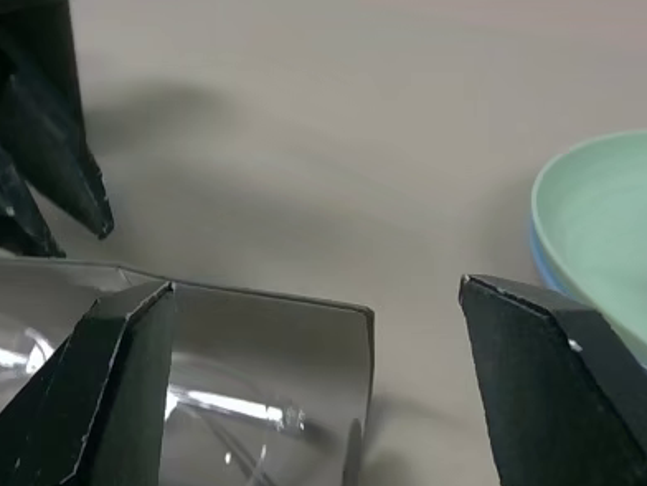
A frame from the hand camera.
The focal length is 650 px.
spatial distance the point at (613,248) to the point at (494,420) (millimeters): 199
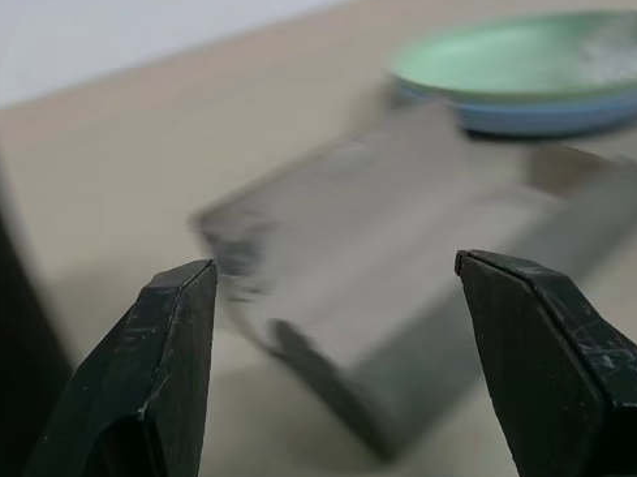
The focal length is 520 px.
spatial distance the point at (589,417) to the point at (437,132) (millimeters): 181
